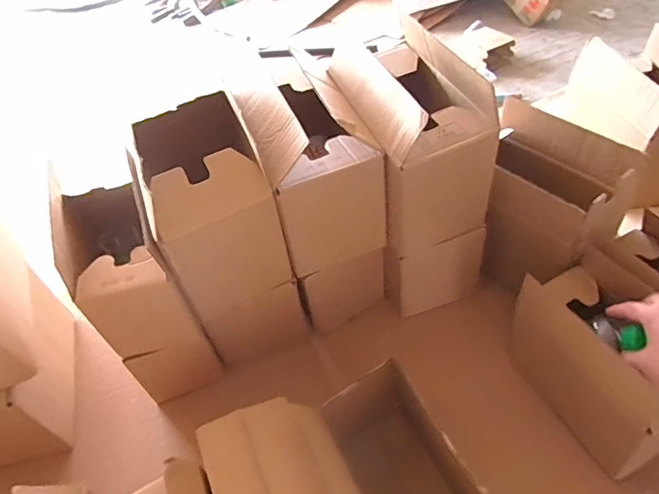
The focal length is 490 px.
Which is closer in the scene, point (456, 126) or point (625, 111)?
point (456, 126)

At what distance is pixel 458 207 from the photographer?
1.988ft

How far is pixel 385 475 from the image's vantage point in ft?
2.141

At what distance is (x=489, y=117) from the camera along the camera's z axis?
55.8 centimetres

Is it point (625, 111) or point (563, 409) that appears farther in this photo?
point (625, 111)

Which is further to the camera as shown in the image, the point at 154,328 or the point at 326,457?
the point at 154,328

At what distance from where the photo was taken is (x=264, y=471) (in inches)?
19.76

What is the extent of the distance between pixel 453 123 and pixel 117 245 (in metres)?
0.477

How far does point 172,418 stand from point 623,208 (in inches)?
27.32

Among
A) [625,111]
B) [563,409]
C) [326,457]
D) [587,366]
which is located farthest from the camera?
[625,111]

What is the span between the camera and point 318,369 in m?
0.775

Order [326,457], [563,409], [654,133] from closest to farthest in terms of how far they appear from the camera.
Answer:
[326,457], [563,409], [654,133]

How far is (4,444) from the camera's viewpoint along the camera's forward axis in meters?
0.647

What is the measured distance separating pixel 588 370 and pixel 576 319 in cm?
5.9

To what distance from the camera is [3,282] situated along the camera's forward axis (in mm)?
611

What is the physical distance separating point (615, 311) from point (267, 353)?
0.477 meters

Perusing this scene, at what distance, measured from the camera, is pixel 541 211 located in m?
0.635

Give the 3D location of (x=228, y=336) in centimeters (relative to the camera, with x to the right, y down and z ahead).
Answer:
(-15.4, 13.6, 74.5)

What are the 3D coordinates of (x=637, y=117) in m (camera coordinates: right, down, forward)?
(0.509, -0.213, 0.809)

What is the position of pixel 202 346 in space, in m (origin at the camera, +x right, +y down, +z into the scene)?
(-0.167, 0.131, 0.646)

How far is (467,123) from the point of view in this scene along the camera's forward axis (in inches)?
22.32

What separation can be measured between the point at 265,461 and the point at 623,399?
14.76 inches

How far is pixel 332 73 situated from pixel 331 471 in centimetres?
48.2
